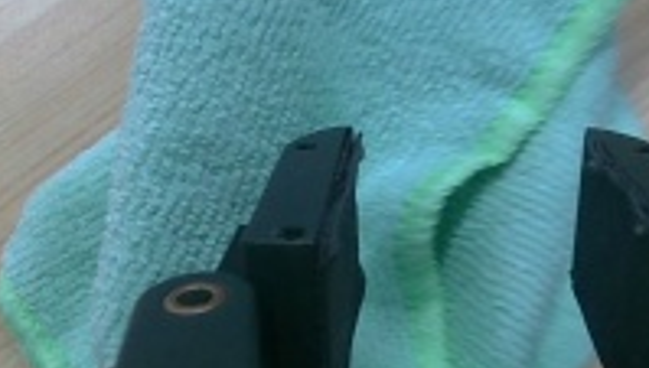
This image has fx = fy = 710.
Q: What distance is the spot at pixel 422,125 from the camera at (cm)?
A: 16.2
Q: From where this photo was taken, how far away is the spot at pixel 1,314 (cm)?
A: 15.5
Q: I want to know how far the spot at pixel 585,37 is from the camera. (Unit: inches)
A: 6.6
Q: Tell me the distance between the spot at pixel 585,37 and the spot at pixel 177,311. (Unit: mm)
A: 132
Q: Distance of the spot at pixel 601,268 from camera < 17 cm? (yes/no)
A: yes
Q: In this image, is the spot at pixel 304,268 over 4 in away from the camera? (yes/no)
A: no
